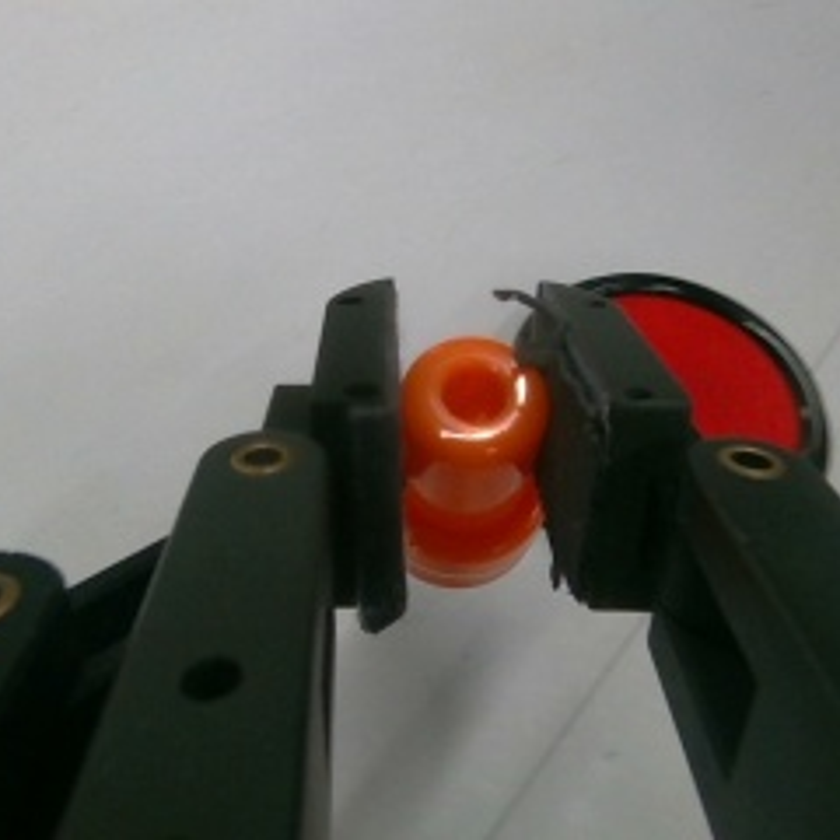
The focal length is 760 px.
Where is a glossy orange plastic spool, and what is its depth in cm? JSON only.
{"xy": [470, 393], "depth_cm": 10.5}
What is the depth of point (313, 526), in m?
0.068
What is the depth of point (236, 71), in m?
0.222
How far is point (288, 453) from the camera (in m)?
0.078
